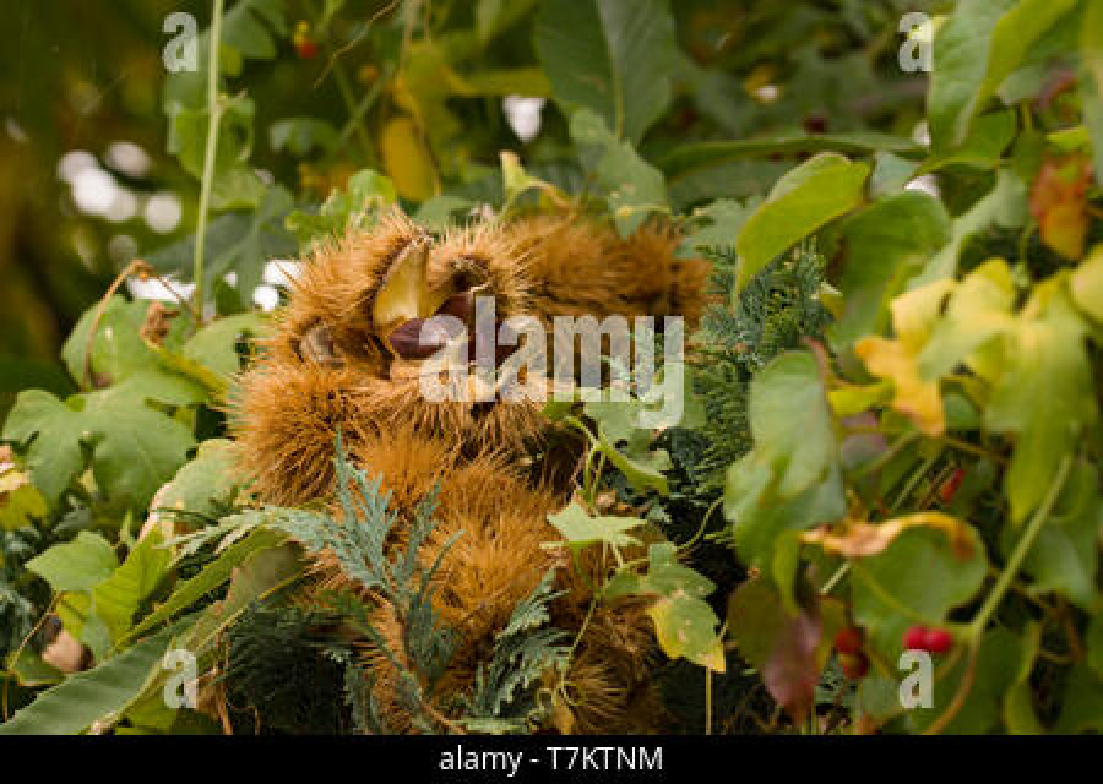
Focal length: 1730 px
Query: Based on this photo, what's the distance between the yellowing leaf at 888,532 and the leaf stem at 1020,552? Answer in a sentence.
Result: A straight line from the yellowing leaf at 888,532 to the leaf stem at 1020,552 would be 3.0 cm long.
